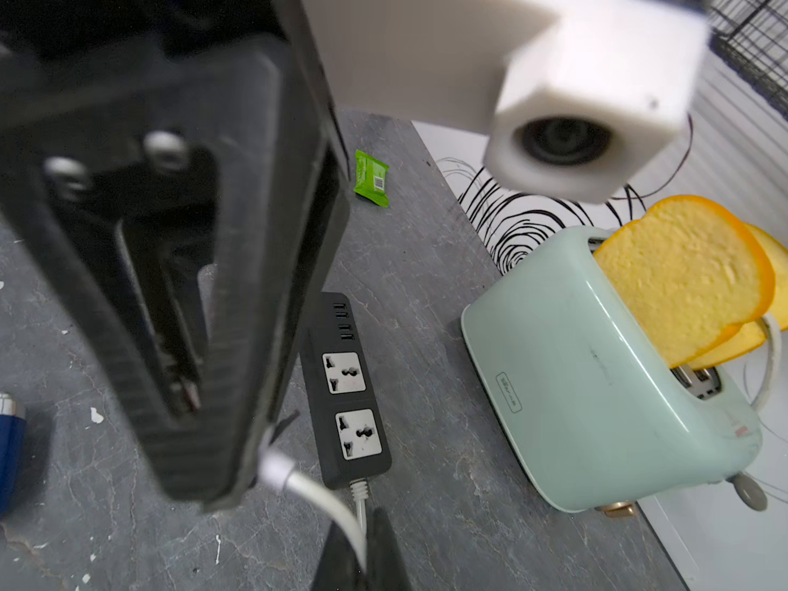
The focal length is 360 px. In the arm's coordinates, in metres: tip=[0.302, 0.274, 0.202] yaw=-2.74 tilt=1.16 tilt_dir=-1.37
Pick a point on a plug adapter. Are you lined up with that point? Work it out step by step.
Plug adapter: pixel (338, 384)
Going straight down, the gripper lands at: (237, 579)
Error right in the image ≈ 0.050 m
Error up in the image ≈ 0.126 m
Image right, in the arm's axes = (cos(yaw), sin(yaw)) = (cos(-2.74), sin(-2.74)) = (-0.920, -0.391)
Image up, in the arm's axes = (-sin(yaw), cos(yaw)) = (0.391, -0.920)
Move = error right × image right + error up × image up = 0.050 × (-0.920, -0.391) + 0.126 × (0.391, -0.920) = (0.003, -0.135) m
Target = tip + move = (0.302, 0.274) + (0.003, -0.135) = (0.305, 0.139) m
Length of the move = √(0.003² + (-0.135)²) = 0.135 m
Lined up (within 0.02 m)? 0.135 ≥ 0.02, so no
